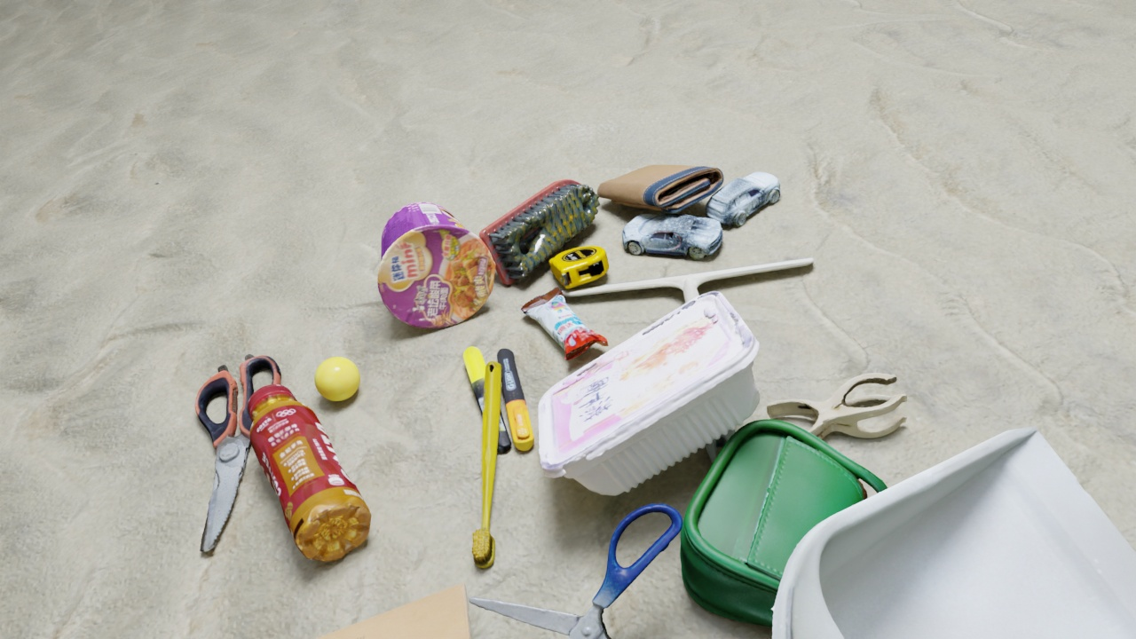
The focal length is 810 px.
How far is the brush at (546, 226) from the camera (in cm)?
85.9
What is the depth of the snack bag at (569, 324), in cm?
75.8
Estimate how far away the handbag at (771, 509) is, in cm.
54.7
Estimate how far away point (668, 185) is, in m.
0.857
